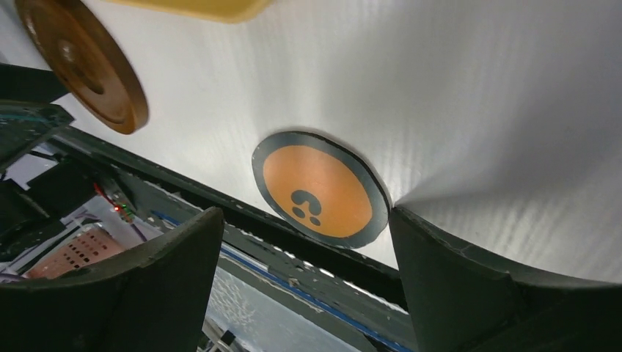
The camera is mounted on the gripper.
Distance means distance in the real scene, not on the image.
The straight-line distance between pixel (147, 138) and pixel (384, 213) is 0.212 metres.
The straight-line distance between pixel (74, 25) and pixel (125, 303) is 0.198 metres.
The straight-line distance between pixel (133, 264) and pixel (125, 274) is 0.009 metres.
